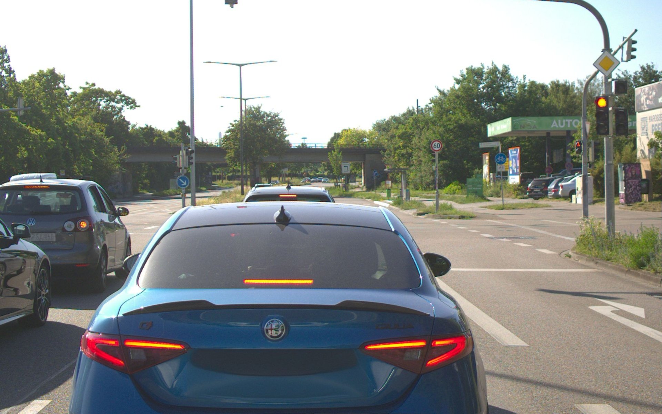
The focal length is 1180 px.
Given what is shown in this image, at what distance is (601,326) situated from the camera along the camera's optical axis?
43.0 feet

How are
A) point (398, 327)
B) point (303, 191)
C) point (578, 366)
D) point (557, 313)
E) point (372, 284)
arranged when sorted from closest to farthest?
1. point (398, 327)
2. point (372, 284)
3. point (578, 366)
4. point (557, 313)
5. point (303, 191)

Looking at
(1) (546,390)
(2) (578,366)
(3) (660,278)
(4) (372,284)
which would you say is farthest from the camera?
(3) (660,278)

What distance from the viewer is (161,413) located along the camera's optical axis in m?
4.59

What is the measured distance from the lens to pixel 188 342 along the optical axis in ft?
15.1

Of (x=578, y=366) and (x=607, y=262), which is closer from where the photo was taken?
(x=578, y=366)

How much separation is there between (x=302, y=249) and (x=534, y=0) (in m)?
20.6

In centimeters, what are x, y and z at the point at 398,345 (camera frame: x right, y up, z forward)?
(27, -55, 459)

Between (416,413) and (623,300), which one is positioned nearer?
(416,413)

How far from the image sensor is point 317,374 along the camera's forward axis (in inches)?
182

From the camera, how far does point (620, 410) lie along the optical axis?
8114mm

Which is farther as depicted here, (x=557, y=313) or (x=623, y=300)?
(x=623, y=300)

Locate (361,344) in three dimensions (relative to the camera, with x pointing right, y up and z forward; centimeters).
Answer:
(13, -54, 456)

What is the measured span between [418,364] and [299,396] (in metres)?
0.48

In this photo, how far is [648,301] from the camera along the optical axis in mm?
16069

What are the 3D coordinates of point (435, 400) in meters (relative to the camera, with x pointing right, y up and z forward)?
(0.41, -0.76, 4.60)

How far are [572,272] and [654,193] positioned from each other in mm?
37192

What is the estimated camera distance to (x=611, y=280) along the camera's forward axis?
19241 mm

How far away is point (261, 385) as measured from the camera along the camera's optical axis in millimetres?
4568

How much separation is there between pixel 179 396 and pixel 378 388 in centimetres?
78

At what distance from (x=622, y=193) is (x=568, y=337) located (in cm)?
5214

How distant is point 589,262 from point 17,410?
1720 centimetres

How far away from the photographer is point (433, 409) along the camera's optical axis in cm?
457
